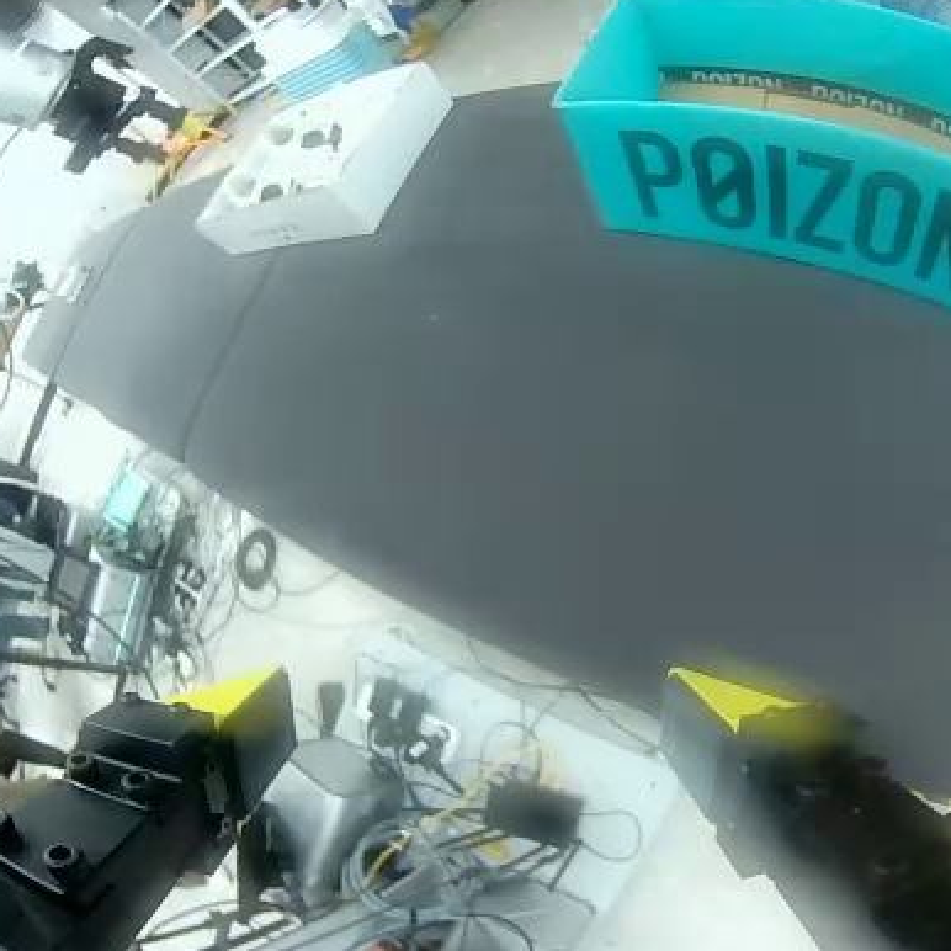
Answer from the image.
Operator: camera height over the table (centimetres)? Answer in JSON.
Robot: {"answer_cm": 38.5}
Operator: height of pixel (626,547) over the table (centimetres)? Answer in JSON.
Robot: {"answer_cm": 0.0}
